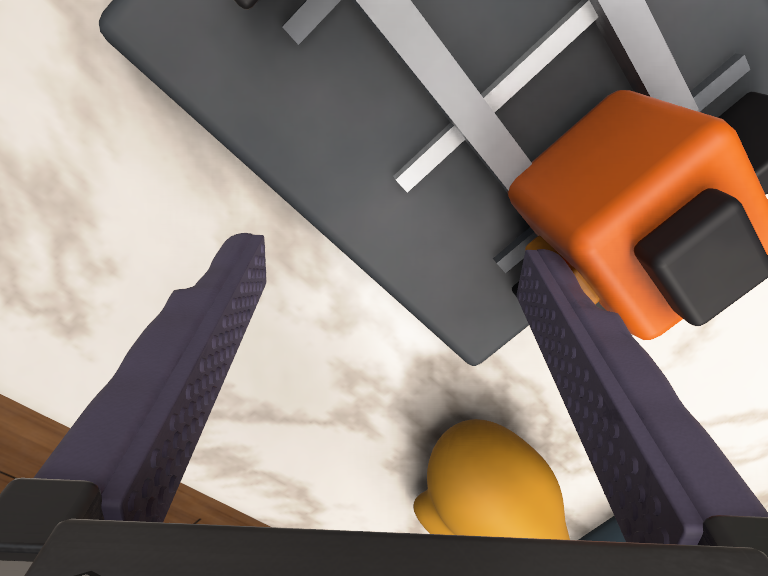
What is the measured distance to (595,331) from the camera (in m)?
0.12

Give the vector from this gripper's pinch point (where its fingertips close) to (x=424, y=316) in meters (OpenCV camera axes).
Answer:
(0.013, 0.018, 0.040)

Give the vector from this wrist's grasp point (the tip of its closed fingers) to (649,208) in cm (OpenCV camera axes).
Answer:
(6.4, -1.3, -3.2)

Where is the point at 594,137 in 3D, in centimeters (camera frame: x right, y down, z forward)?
(6.3, -4.5, 16.0)

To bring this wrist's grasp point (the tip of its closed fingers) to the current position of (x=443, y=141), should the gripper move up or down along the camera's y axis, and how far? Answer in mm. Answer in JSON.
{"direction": "up", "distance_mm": 40}

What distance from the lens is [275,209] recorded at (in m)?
0.20

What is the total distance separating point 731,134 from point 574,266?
0.162 ft

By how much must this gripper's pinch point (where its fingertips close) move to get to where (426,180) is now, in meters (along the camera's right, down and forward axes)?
(0.011, -0.029, 0.012)

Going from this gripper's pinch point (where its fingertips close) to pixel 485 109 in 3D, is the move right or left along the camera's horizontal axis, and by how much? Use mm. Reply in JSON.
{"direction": "right", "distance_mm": 28}

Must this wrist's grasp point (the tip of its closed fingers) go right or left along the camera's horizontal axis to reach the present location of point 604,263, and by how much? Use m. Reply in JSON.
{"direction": "right", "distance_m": 0.055}

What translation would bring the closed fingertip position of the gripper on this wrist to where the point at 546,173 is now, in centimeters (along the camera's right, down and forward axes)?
(4.7, -2.9, -0.2)

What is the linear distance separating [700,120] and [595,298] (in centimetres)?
5.5

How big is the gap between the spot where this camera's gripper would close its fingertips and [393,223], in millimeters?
24

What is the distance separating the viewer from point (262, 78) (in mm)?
155

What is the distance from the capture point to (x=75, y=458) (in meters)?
0.08

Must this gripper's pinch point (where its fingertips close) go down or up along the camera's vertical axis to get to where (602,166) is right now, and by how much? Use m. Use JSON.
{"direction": "up", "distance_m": 0.027}

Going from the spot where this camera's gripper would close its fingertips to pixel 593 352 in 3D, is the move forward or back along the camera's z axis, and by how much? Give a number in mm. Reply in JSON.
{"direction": "back", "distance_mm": 52}

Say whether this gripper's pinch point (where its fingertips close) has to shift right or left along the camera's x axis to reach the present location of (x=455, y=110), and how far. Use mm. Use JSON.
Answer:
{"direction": "right", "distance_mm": 18}

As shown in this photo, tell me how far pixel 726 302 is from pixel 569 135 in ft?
0.22

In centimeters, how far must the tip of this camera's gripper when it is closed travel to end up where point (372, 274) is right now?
2.8
